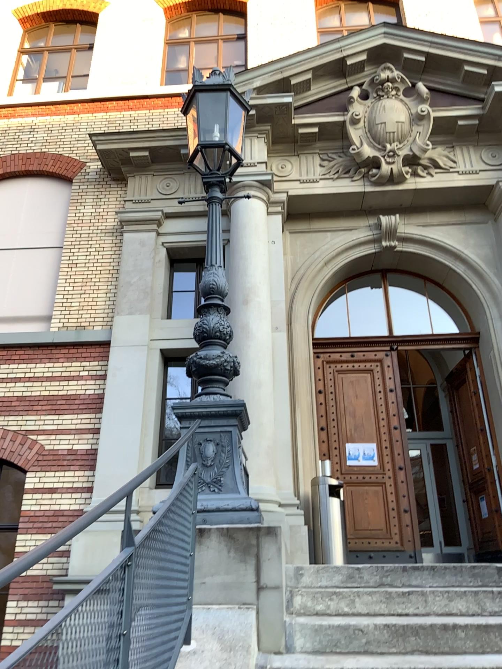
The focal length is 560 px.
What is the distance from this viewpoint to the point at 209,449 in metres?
3.41

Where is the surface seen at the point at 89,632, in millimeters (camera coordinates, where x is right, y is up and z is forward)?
(-424, -804, 1465)

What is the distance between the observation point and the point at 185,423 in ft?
11.6

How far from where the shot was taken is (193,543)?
2.98m

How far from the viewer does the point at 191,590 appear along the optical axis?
2418 mm

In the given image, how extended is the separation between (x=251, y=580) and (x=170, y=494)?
832 mm

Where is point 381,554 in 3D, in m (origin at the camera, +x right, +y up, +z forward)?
(0.84, -1.45, 3.55)

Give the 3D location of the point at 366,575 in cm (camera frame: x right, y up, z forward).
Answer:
(71, -150, 338)

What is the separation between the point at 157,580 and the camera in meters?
2.11

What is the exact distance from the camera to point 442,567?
3334mm

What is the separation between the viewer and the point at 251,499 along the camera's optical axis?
126 inches

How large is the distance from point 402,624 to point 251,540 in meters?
0.85

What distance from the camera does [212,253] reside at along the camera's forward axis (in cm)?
422

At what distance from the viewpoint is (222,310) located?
13.0 ft
